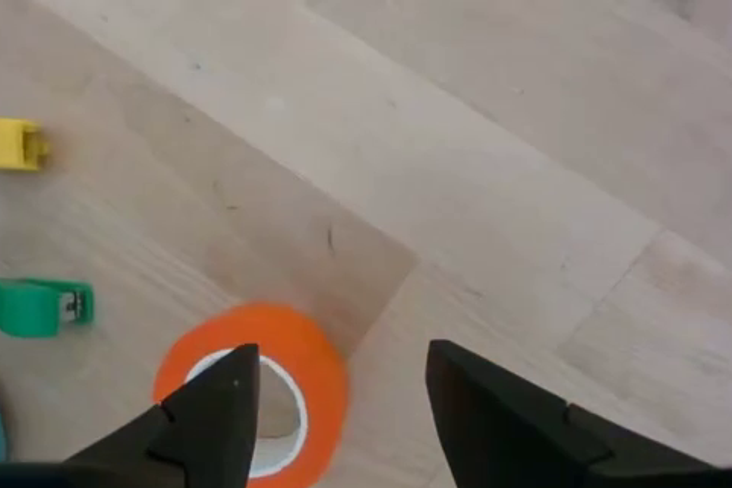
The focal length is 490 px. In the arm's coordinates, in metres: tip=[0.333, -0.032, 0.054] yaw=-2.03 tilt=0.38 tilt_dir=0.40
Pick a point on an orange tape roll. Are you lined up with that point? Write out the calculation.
Orange tape roll: at (290, 458)
Going straight down, the gripper lands at: (376, 313)
Gap right in the image ≈ -0.022 m
Gap up in the image ≈ -0.042 m
Image right, in the arm's axes = (cos(yaw), sin(yaw)) = (cos(-2.03), sin(-2.03)) = (-0.443, -0.896)
Image up, in the arm's axes = (-sin(yaw), cos(yaw)) = (0.896, -0.443)
Move = gap right × image right + gap up × image up = -0.022 × (-0.443, -0.896) + (-0.042) × (0.896, -0.443) = (-0.028, 0.038) m
Goal = tip + move = (0.333, -0.032) + (-0.028, 0.038) = (0.305, 0.006) m
Length of the move = √((-0.028)² + 0.038²) = 0.047 m
Lined up (within 0.02 m)? 0.047 ≥ 0.02, so no
